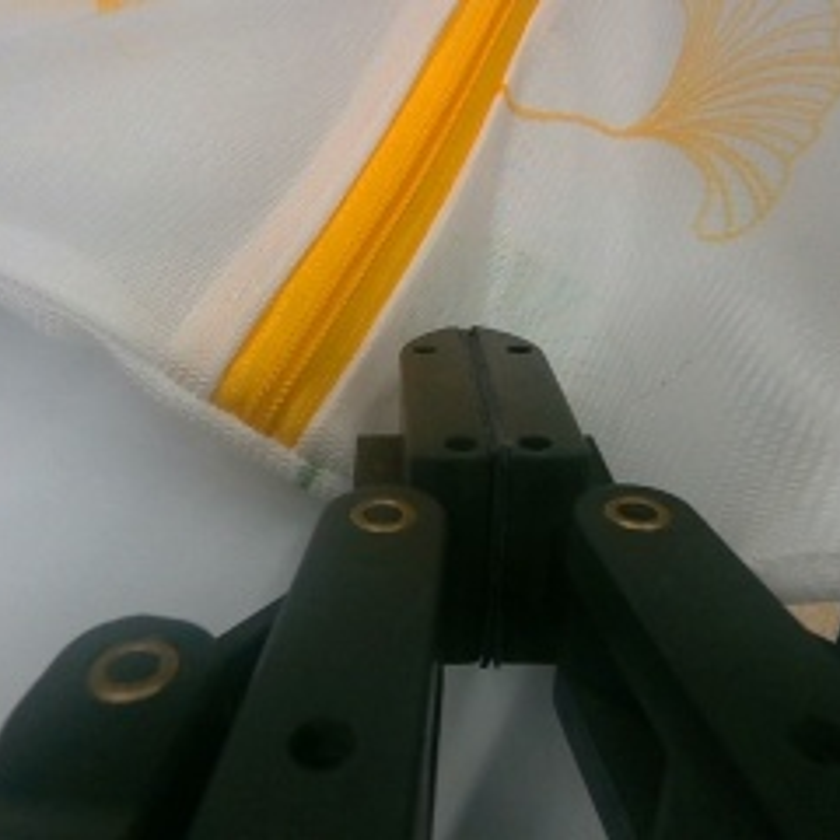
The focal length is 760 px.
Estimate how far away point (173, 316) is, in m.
0.101
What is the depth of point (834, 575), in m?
0.089
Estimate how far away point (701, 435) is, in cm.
9.8
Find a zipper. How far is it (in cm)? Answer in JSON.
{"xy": [376, 229], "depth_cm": 10.9}
